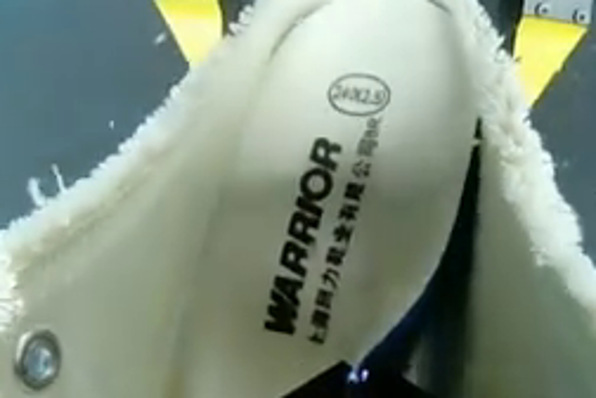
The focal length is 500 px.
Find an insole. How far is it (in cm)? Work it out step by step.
Location: (344, 176)
Endpoints: (203, 244), (378, 339)
Apparent size = √((378 - 203)² + (339 - 244)²) = 199 px
Physical size ≈ 4.5 cm
Depth = focal length × physical size / apparent size = 500 × 4.5 / 199 = 11.3 cm
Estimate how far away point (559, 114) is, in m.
0.156
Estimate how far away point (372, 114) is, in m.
0.116
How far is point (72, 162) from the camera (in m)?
0.165
